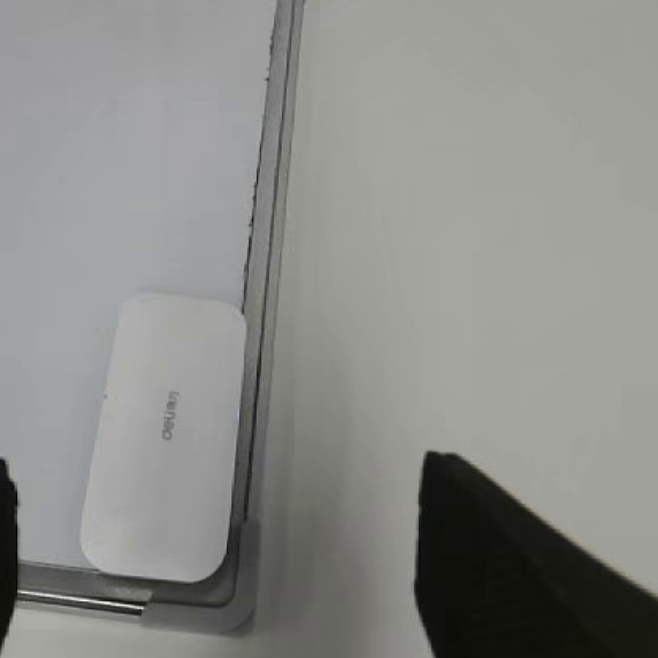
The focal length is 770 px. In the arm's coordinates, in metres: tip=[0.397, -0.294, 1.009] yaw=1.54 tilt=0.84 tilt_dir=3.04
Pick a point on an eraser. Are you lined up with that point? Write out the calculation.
Eraser: at (166, 458)
Going straight down, the gripper lands at: (164, 617)
Gap right in the image ≈ 0.000 m
Gap up in the image ≈ 0.063 m
Image right, in the arm's axes = (cos(yaw), sin(yaw)) = (cos(1.54), sin(1.54)) = (0.031, 1.000)
Image up, in the arm's axes = (-sin(yaw), cos(yaw)) = (-1.000, 0.031)
Move = gap right × image right + gap up × image up = 0.000 × (0.031, 1.000) + 0.063 × (-1.000, 0.031) = (-0.063, 0.002) m
New position = tip + move = (0.397, -0.294) + (-0.063, 0.002) = (0.334, -0.292) m
Distance to move = √((-0.063)² + 0.002²) = 0.063 m
Lined up (within 0.02 m)? 0.063 ≥ 0.02, so no
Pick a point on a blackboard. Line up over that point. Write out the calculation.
Blackboard: at (32, 93)
Going straight down, the gripper lands at: (164, 617)
Gap right in the image ≈ -0.079 m
Gap up in the image ≈ 0.291 m
Image right, in the arm's axes = (cos(yaw), sin(yaw)) = (cos(1.54), sin(1.54)) = (0.031, 1.000)
Image up, in the arm's axes = (-sin(yaw), cos(yaw)) = (-1.000, 0.031)
Move = gap right × image right + gap up × image up = -0.079 × (0.031, 1.000) + 0.291 × (-1.000, 0.031) = (-0.293, -0.070) m
New position = tip + move = (0.397, -0.294) + (-0.293, -0.070) = (0.104, -0.364) m
Distance to move = √((-0.293)² + (-0.070)²) = 0.301 m
Lined up to begin with (within 0.02 m)? 0.301 ≥ 0.02, so no
